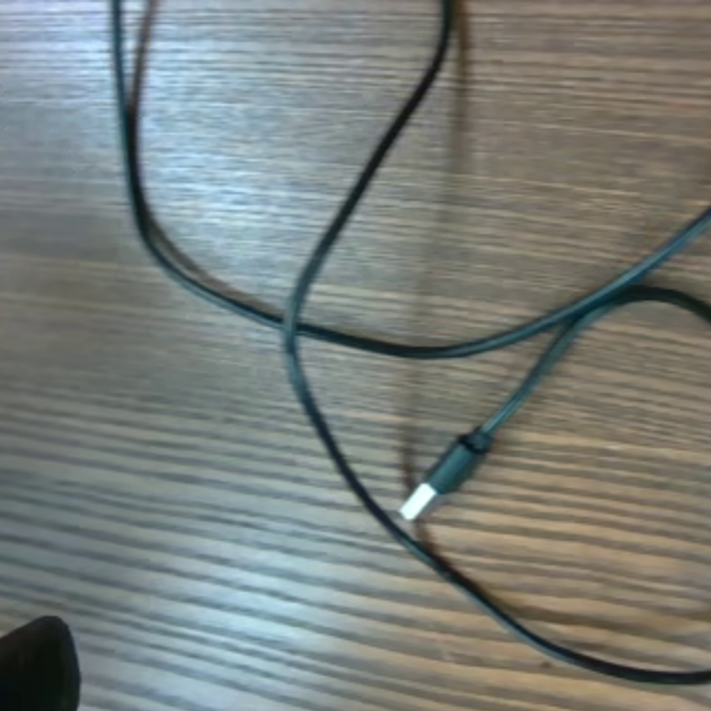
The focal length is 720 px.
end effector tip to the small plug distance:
0.100 meters
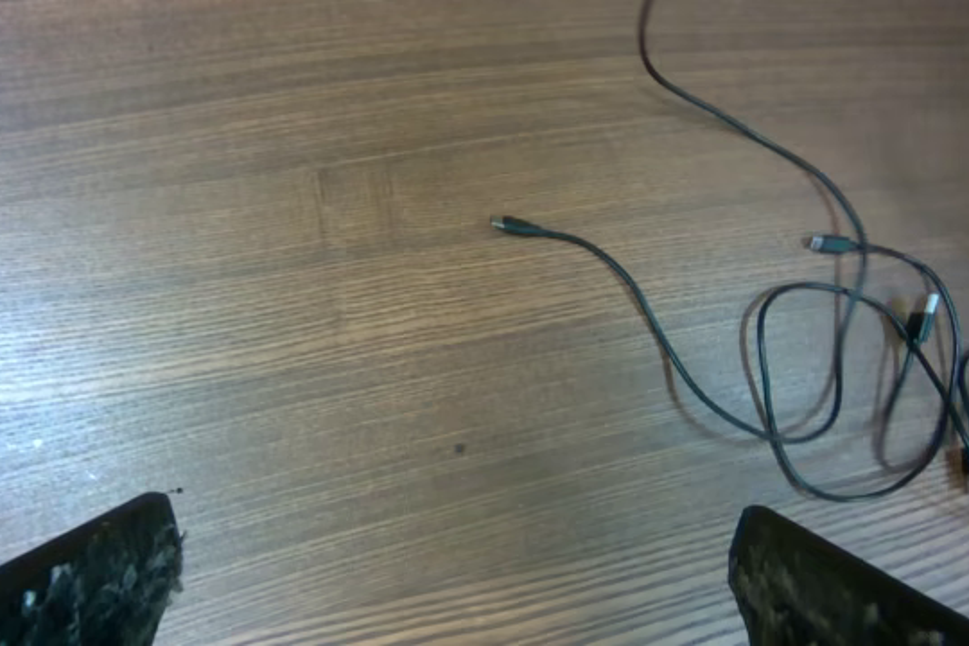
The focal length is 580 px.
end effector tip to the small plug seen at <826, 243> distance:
0.360 meters
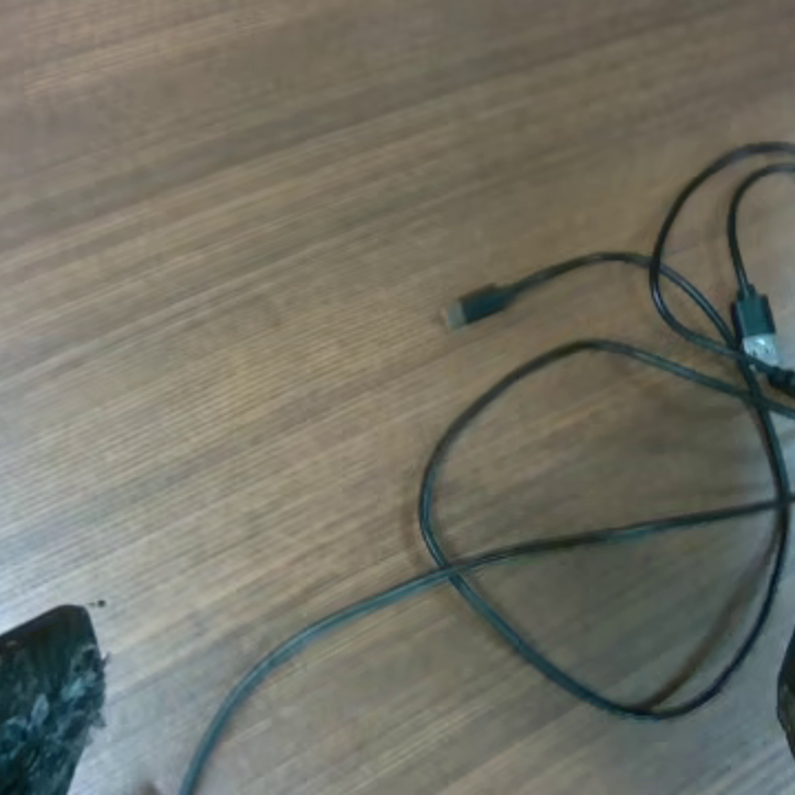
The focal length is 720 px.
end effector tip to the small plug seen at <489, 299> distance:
0.192 meters
